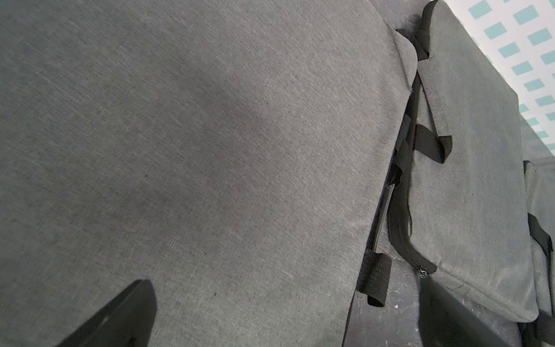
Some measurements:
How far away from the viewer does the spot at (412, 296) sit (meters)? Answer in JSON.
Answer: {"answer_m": 0.315}
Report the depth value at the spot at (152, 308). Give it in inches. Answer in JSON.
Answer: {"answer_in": 4.2}
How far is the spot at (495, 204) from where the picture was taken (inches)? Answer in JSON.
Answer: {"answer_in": 15.2}
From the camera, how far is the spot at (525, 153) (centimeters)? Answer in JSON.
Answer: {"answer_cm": 59.3}
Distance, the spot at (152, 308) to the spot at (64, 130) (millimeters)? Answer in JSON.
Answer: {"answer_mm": 100}
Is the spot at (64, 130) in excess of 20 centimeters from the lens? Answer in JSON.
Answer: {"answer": false}
